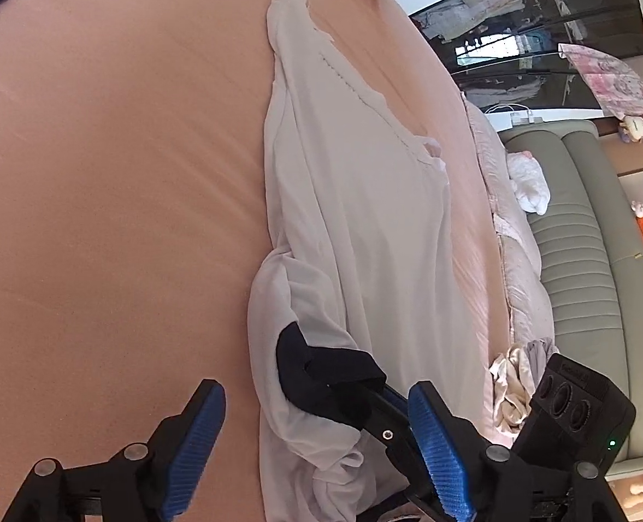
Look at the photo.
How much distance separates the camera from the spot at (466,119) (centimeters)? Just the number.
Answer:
107.8
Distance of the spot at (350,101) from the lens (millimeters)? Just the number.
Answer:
323
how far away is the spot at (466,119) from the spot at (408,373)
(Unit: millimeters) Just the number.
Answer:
1146
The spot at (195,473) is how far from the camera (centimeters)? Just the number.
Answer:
7.6
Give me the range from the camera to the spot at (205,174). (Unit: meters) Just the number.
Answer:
0.162
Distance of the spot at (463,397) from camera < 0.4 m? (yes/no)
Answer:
yes
